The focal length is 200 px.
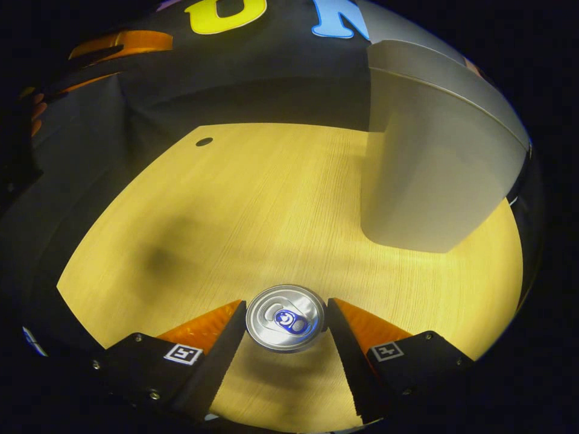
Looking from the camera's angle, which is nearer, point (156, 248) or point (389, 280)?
point (389, 280)

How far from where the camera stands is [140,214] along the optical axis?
326 mm

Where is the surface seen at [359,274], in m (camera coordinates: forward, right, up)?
(0.221, 0.089, -0.082)

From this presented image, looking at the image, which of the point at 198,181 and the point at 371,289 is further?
the point at 198,181

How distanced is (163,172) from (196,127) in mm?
315

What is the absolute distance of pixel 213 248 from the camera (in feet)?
0.86

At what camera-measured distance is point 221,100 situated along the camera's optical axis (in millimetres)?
490

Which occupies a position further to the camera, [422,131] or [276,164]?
[276,164]

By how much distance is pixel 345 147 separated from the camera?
40.0cm

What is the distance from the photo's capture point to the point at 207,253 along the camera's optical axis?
0.26 m

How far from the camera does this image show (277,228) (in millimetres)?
277

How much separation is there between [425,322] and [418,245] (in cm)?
12.3

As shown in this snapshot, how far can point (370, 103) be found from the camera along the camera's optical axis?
1.311 feet

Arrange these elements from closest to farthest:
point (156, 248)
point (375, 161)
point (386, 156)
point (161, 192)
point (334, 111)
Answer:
point (386, 156)
point (375, 161)
point (156, 248)
point (161, 192)
point (334, 111)

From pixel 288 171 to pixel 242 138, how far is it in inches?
8.40

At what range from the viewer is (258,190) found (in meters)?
0.33

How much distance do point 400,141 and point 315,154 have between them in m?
0.27

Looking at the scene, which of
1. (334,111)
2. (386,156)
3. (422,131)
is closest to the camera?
(422,131)

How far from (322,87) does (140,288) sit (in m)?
0.66

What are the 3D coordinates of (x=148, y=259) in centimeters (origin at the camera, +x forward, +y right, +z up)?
(25.7, -24.2, -8.1)

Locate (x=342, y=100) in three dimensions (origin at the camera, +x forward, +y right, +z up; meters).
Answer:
(0.421, 0.146, 0.365)

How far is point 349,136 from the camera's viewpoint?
43.2 centimetres

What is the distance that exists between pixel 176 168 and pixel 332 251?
42.9 cm
